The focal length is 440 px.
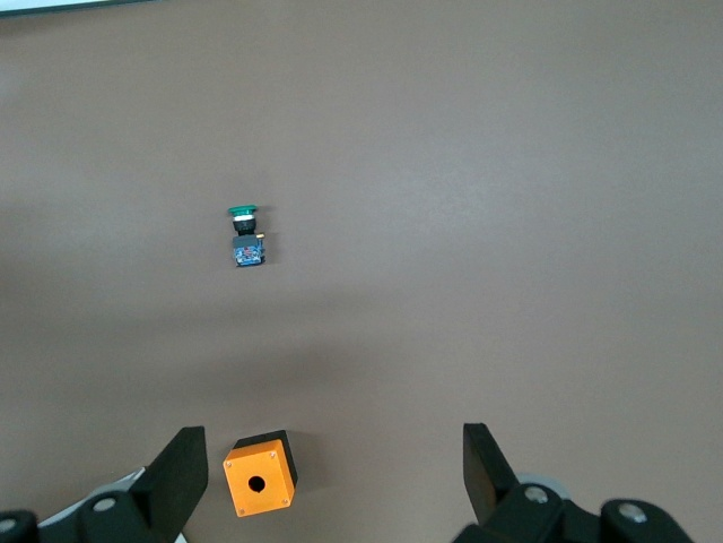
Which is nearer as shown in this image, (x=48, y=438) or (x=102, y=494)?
(x=102, y=494)

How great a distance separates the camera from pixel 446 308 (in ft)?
1.983

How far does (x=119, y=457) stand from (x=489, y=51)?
76.7 centimetres

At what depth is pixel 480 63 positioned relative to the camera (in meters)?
0.576

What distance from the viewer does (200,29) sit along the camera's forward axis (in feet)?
1.892

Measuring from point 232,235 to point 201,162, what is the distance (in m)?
0.107

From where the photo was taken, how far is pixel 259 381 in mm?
617

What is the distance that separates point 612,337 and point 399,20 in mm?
519

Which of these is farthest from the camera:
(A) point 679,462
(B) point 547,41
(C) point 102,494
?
(A) point 679,462

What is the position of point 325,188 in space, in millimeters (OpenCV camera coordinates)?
(-52, -115, 592)

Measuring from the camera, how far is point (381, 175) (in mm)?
590

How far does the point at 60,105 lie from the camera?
0.587 m

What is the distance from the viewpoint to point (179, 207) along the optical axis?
59.6cm

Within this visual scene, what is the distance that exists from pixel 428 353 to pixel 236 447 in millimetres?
298

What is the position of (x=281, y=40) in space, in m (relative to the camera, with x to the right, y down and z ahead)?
(-0.109, -0.309, 0.576)

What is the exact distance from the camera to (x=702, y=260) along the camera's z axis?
1.948ft

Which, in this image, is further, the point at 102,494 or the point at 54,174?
the point at 54,174

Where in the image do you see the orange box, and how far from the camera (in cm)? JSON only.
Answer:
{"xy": [259, 473], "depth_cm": 56.2}
